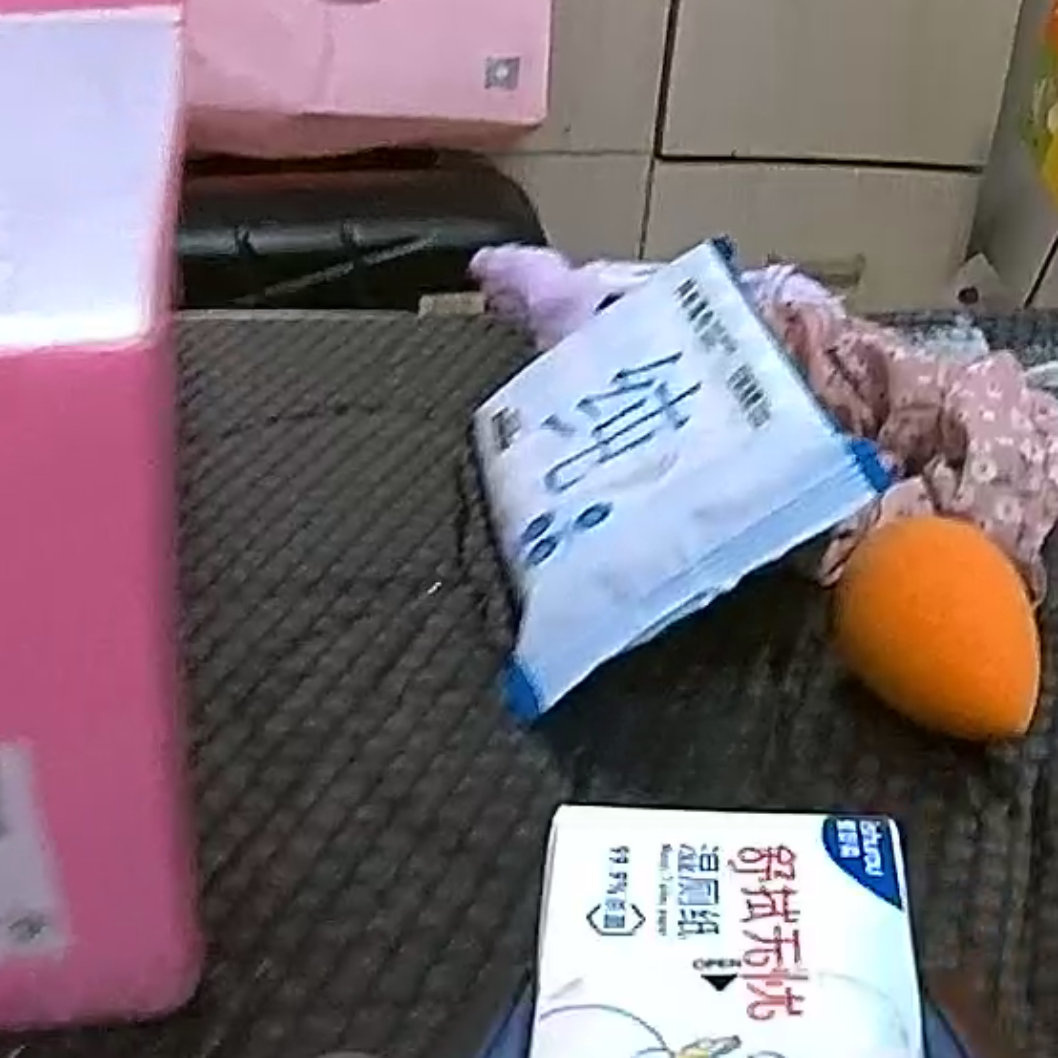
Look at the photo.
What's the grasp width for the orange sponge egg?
About 4.1 cm.
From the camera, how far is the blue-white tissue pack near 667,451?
About 29.5 cm.
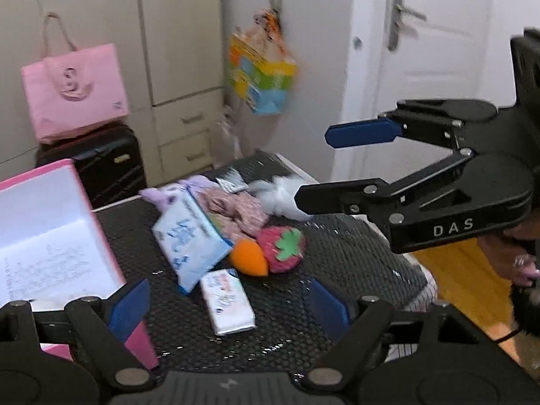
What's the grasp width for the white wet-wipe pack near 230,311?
About 4.4 cm.
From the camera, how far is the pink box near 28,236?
About 44.0 cm.
